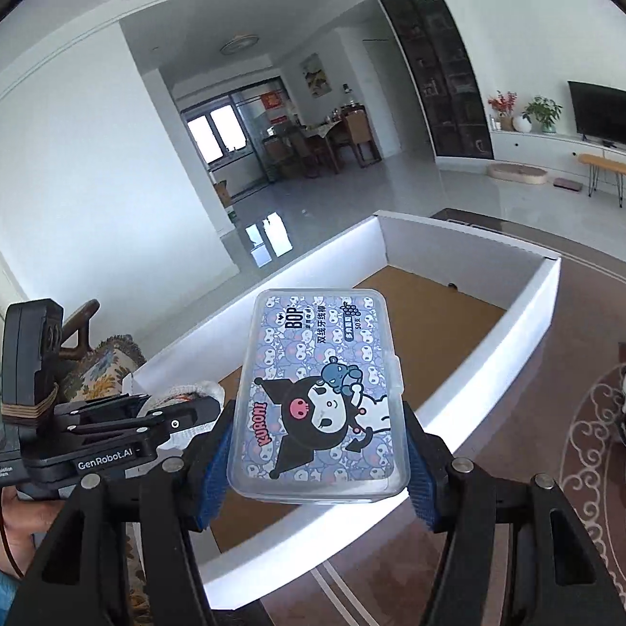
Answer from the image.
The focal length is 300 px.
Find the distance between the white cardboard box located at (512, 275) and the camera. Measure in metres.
0.291 m
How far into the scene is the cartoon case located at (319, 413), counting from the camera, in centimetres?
9.9 cm
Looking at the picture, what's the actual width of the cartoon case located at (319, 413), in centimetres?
5.9 cm
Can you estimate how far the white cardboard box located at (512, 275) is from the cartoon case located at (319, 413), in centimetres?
31.7 cm
